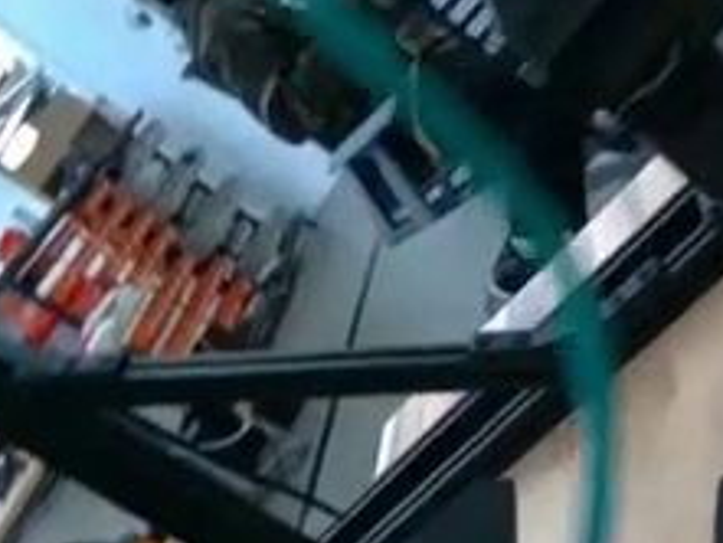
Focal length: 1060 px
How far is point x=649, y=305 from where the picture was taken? The camera is 51.5 cm from point x=649, y=305.
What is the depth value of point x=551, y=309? About 64.0 cm.
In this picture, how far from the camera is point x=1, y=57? Depth: 518.1 cm.
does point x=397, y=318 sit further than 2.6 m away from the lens yes
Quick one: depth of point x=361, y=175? 245.7 cm or so.
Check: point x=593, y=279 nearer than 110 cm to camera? yes
